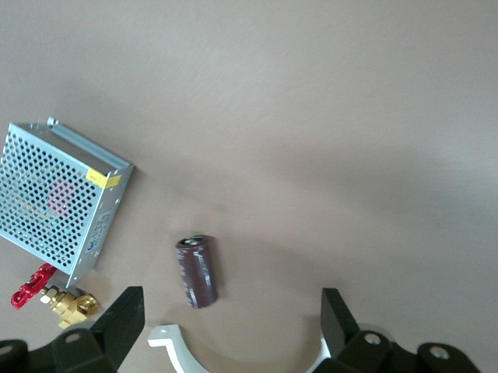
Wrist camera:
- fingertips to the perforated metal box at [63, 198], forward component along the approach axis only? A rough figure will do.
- 10cm
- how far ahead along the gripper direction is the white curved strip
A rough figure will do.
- 14cm
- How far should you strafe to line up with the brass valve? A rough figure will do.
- 18cm to the left
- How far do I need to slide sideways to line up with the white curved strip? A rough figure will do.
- 6cm to the left
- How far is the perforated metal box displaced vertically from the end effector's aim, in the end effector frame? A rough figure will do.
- 5cm up
